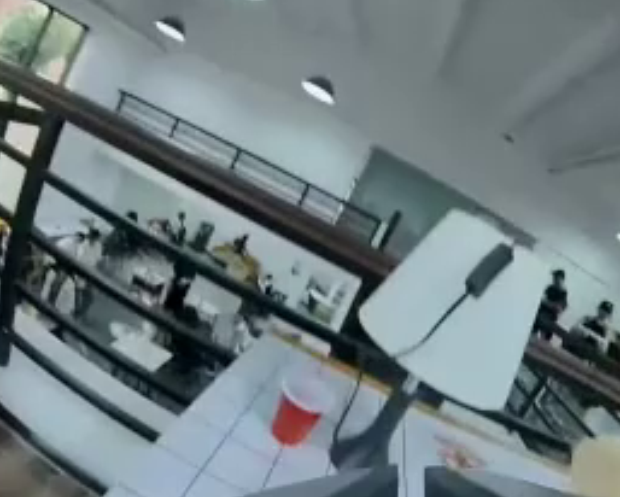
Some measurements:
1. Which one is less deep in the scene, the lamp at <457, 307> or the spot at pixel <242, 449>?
That's the lamp at <457, 307>.
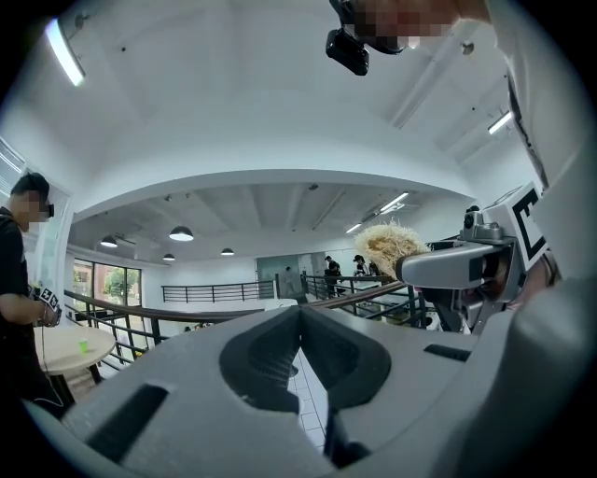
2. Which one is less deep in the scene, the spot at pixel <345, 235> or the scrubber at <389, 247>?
That's the scrubber at <389, 247>.
